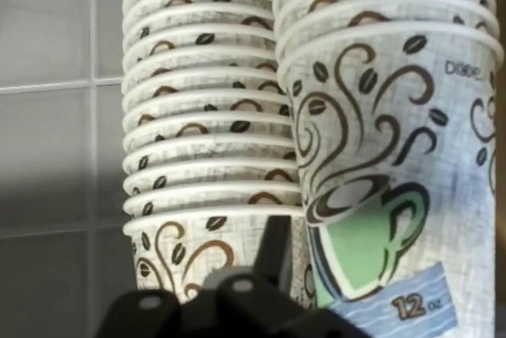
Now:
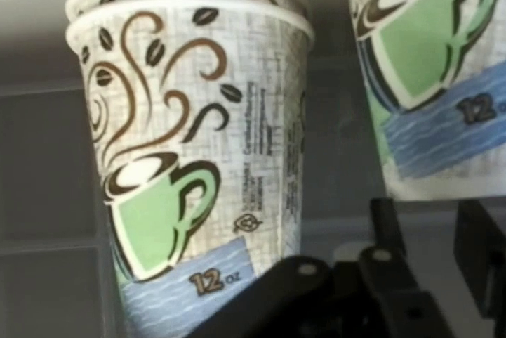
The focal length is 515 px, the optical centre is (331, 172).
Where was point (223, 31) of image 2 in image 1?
[231, 233]
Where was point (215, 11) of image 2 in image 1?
[223, 218]
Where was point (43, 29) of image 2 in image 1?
[48, 176]
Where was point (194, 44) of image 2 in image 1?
[207, 246]
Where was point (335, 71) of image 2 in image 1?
hidden
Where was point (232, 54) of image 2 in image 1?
[238, 250]
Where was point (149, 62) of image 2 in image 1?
[174, 261]
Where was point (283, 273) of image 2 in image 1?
on the gripper
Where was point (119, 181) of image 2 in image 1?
out of view
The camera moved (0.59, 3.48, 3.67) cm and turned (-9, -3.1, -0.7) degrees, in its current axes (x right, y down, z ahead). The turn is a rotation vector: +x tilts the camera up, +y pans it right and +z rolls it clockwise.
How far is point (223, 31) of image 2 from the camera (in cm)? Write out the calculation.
Match in image 1: (231, 233)
Lens distortion: small
With the camera's turn undone = (231, 233) rotated by (9, 3.1, 0.7) degrees = (260, 151)
Shift in y = 151 − 31 = 120 px
Pixels from centre = 151 − 172 = -21 px
Depth = (focal length × move down − pixels from centre × move ahead) / shift = (515 × 3.48 − (-21) × 3.67) / 120 = (1792.2 − (-77.07)) / 120 = 1869.27 / 120 = 15.6 cm
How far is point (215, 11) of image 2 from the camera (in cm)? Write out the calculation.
Match in image 1: (223, 218)
Lens distortion: small
With the camera's turn undone = (223, 218) rotated by (9, 3.1, 0.7) degrees = (252, 136)
Shift in y = 136 − 11 = 125 px
Pixels from centre = 136 − 172 = -36 px
Depth = (focal length × move down − pixels from centre × move ahead) / shift = (515 × 3.48 − (-36) × 3.67) / 125 = (1792.2 − (-132.12)) / 125 = 1924.32 / 125 = 15.4 cm
